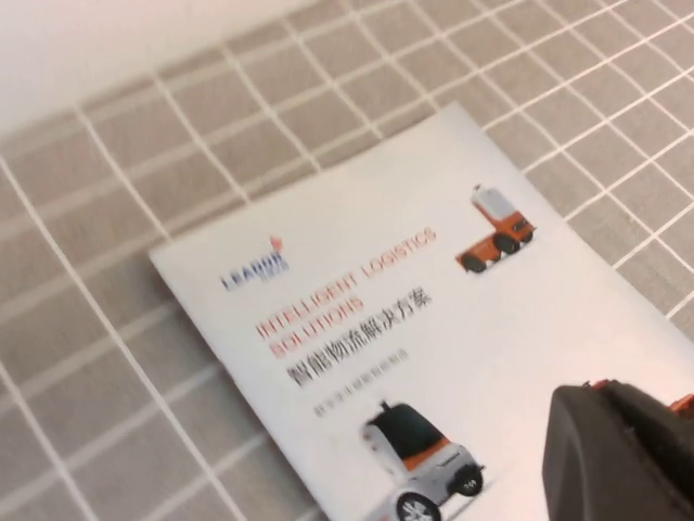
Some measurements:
- For this photo, is pixel [131, 94] or pixel [64, 418] closer to the camera?
= pixel [64, 418]
- Taking depth into account, what's the distance between pixel [71, 363] and pixel [415, 190] in metres?
= 0.218
- Of pixel [523, 208] and pixel [467, 470], is the latter farther from the camera? True or false?
= False
- At what distance from the camera does pixel [549, 327] appear in metres?
= 0.370
- distance pixel [131, 94] and pixel [549, 327]
Report lengths in metres.
= 0.281
- What's the 3D distance pixel [64, 418] to pixel [467, 470] in metres?
= 0.189
- Estimate the extra distance from the camera to pixel [415, 190] compared with pixel [71, 363]. Report lengths in metres.
= 0.095
